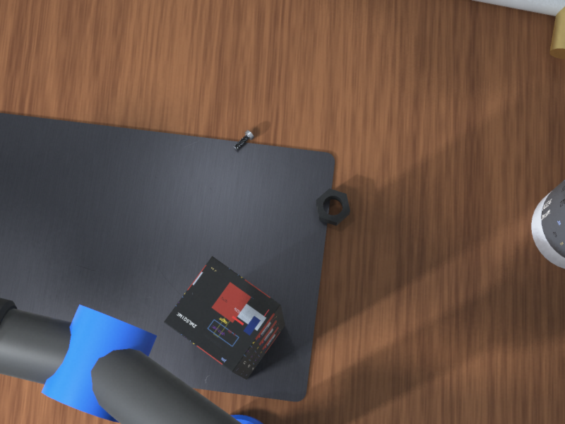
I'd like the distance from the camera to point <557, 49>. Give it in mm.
~971 millimeters.

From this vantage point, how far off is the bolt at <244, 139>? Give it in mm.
~969 millimeters.

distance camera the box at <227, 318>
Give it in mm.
~747 millimeters.

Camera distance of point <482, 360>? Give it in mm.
~926 millimeters.

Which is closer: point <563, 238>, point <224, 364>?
Point <224, 364>.

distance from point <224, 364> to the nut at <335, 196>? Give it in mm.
~271 millimeters.

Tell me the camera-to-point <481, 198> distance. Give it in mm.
~962 millimeters.

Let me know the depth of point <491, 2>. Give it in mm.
~993 millimeters.

